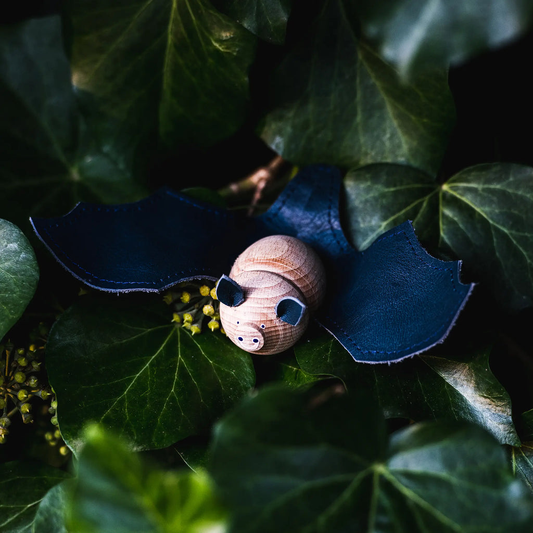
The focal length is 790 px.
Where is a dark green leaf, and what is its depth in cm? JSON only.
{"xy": [421, 384], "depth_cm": 27.1}
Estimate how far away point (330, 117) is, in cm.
31.2
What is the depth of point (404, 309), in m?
0.255
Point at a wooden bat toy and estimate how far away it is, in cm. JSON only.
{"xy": [271, 267], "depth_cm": 25.7}
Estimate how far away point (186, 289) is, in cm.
28.8
